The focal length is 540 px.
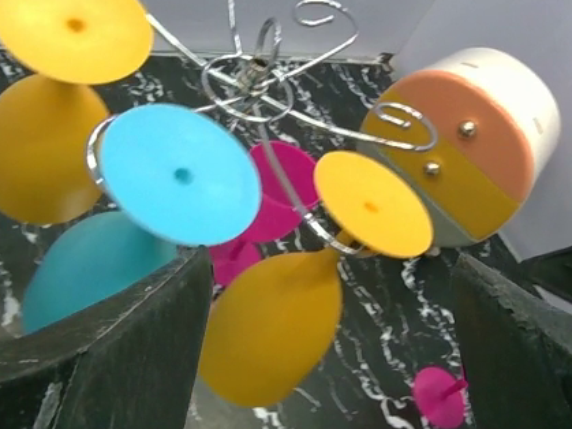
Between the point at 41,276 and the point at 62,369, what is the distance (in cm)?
25.5

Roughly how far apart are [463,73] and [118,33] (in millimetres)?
467

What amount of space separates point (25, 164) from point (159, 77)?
474mm

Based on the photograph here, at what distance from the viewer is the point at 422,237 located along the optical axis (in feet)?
0.938

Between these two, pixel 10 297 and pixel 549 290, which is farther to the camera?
pixel 10 297

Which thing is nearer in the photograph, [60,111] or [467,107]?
[60,111]

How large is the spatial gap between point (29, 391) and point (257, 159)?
0.472 metres

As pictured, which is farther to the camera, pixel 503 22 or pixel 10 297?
pixel 503 22

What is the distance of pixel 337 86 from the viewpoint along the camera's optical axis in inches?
36.87

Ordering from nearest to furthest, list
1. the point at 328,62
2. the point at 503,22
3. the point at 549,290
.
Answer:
the point at 549,290 < the point at 503,22 < the point at 328,62

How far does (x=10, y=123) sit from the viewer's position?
322mm

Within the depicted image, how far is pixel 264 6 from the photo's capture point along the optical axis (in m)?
0.846

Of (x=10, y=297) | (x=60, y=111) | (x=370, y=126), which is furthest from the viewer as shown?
(x=370, y=126)

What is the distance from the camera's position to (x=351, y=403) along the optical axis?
58.8cm

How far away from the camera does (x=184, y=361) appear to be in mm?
129

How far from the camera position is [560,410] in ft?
0.238

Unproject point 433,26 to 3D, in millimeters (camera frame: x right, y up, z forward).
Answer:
(289, 367, 1009)

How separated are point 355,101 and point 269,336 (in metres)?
0.680

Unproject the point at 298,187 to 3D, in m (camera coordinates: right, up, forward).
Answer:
(0.014, 0.028, 0.550)

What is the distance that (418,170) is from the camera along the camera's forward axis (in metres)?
0.688

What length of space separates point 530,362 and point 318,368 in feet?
1.752

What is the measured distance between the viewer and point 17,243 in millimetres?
550

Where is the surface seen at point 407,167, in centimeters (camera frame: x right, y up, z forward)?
(16.2, 6.3, 69.8)
